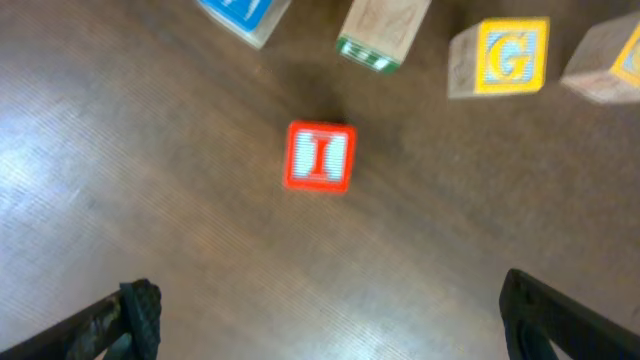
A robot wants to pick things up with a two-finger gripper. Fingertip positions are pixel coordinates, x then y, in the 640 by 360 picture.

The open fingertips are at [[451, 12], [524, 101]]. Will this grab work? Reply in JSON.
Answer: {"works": true}

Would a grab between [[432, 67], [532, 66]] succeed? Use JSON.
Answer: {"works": true}

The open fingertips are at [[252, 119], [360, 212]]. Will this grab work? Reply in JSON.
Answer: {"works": true}

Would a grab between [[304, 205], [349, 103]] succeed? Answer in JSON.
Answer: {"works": true}

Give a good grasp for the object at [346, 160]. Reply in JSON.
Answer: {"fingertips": [[269, 151], [368, 155]]}

